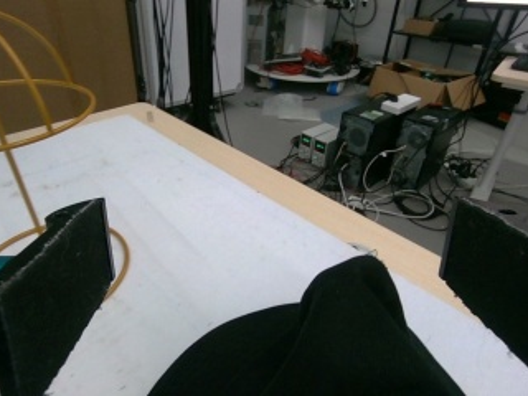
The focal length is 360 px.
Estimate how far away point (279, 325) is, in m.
0.311
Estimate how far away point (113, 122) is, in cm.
70.9
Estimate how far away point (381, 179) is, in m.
1.765
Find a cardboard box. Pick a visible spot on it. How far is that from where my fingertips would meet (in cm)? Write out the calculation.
Where the fingertips would meet: at (265, 218), depth ≈ 11.2 cm
Cardboard box: at (443, 86), depth ≈ 219.4 cm
Forward = object depth - fingertip depth = 219.4 - 11.2 = 208.2 cm
Right of the fingertips ≈ 125.6 cm
Down from the fingertips ≈ -68.8 cm
Total distance = √(forward² + right² + down²) = √(208.2² + 125.6² + (-68.8)²) = 252.7 cm
